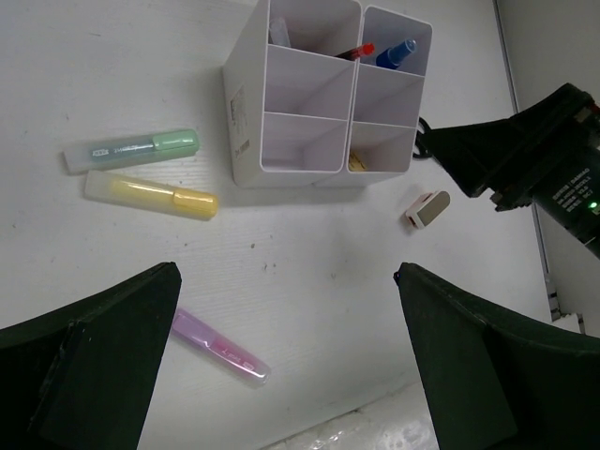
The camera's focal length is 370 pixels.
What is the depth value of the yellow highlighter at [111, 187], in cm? 32.5 cm from the camera.
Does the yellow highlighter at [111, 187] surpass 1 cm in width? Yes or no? yes
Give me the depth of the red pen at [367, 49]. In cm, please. Somewhere near 32.5 cm.
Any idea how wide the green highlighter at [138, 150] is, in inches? 0.9 in wide.
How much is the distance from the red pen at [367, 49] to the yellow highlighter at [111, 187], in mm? That's roughly 260 mm.
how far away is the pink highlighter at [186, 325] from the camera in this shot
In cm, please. Approximately 34.0 cm.
